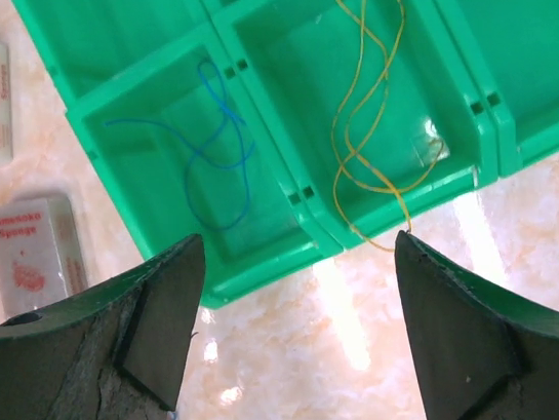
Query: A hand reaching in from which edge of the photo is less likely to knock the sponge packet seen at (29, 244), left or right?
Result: right
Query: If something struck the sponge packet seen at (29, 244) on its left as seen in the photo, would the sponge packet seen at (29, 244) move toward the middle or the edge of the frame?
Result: the middle
